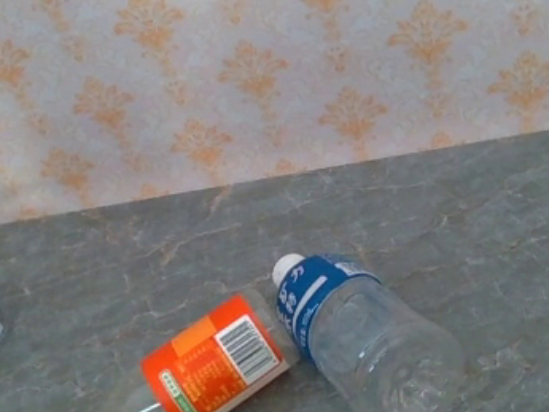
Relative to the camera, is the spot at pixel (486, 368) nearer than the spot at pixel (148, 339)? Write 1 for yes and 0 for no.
1
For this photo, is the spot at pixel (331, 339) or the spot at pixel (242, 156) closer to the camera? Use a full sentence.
From the camera's viewpoint, the closer of the spot at pixel (331, 339) and the spot at pixel (242, 156) is the spot at pixel (331, 339).
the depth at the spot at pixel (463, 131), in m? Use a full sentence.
The spot at pixel (463, 131) has a depth from the camera of 0.542 m.
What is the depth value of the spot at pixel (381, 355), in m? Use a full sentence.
From where the picture was taken, the spot at pixel (381, 355) is about 0.319 m away.
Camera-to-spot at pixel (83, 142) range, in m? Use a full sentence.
From the look of it, the spot at pixel (83, 142) is 0.588 m from the camera.
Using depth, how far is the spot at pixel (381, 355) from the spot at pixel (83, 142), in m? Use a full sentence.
The spot at pixel (381, 355) and the spot at pixel (83, 142) are 0.383 m apart.
